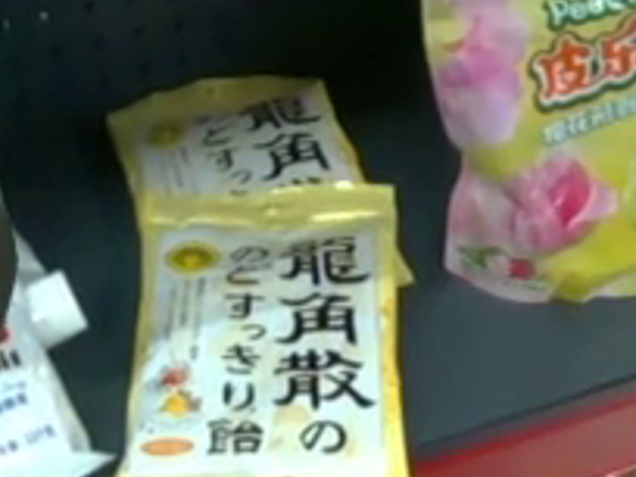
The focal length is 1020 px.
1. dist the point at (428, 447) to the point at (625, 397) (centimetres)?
10.2
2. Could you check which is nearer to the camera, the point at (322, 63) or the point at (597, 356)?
point at (597, 356)
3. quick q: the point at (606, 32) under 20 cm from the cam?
no
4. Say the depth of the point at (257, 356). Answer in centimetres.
46.5
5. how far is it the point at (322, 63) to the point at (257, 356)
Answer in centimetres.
24.6
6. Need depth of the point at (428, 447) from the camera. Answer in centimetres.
46.2
